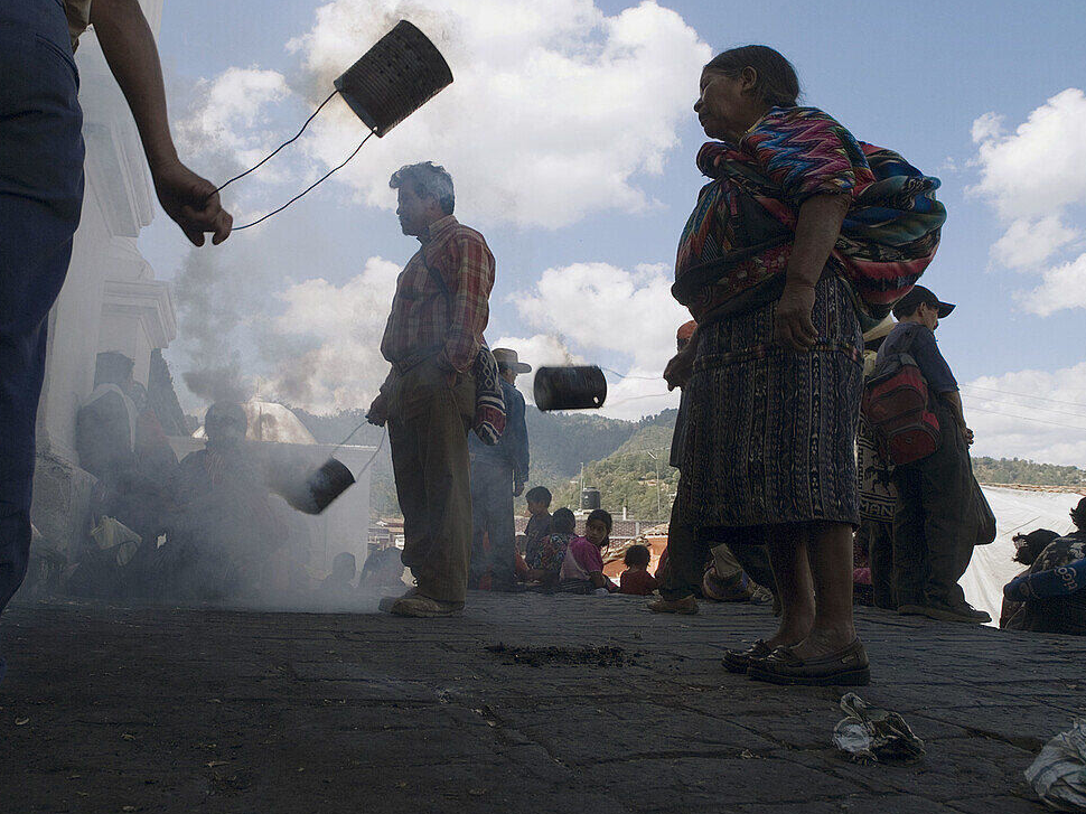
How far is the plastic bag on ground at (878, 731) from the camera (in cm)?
152.6
